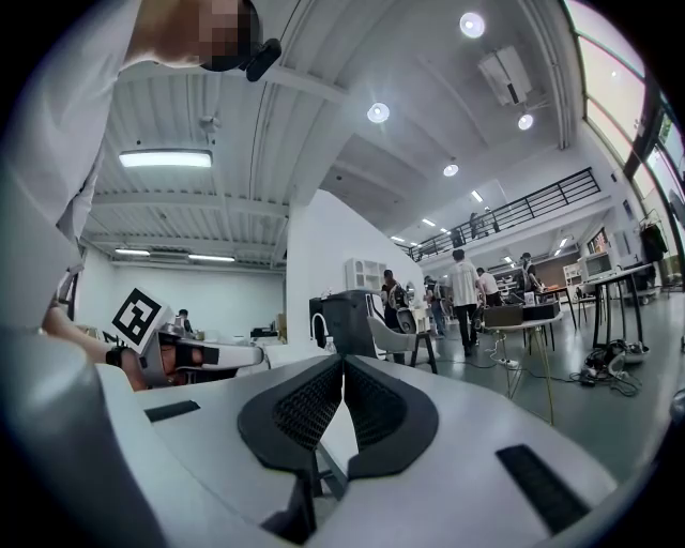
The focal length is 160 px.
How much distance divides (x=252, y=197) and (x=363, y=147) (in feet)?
12.540

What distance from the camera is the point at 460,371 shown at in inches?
57.96

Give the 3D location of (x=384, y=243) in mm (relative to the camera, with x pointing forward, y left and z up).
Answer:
(3873, -989, 766)

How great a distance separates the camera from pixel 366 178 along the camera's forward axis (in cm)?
508.8

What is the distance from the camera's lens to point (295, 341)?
177.2 cm

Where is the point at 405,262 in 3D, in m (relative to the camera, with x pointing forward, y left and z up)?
(4.079, -1.586, 0.310)

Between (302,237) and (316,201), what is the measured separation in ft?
4.740

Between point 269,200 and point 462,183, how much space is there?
19.733 ft

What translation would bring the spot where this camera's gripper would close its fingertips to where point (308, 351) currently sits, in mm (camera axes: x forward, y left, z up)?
(1168, 296, -599)

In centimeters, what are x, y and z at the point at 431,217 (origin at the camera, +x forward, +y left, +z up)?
(616.5, -370.1, 241.2)

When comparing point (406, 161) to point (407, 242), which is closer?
point (406, 161)

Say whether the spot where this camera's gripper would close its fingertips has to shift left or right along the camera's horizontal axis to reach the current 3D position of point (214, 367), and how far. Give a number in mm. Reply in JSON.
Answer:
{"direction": "left", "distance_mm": 131}

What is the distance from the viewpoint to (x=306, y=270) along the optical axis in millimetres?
2017

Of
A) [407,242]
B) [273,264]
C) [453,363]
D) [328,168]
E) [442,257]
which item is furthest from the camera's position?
[407,242]

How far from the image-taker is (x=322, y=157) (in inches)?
54.61

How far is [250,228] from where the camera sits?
2.964 m

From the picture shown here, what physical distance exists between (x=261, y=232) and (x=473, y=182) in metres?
6.551

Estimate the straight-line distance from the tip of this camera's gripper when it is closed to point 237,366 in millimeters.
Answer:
133

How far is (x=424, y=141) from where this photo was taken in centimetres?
375.8

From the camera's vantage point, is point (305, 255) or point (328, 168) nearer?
point (328, 168)

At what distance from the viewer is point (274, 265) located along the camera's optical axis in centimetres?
447.4

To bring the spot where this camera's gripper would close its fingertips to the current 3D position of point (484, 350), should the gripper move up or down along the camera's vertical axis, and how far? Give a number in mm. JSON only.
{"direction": "down", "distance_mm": 1125}

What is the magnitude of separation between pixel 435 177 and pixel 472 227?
225.0cm

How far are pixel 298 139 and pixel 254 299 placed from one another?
13.718 feet

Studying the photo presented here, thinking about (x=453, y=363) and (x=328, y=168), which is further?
(x=453, y=363)

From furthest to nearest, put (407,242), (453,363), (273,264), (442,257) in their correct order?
1. (407,242)
2. (442,257)
3. (273,264)
4. (453,363)

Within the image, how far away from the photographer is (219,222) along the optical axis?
100.85 inches
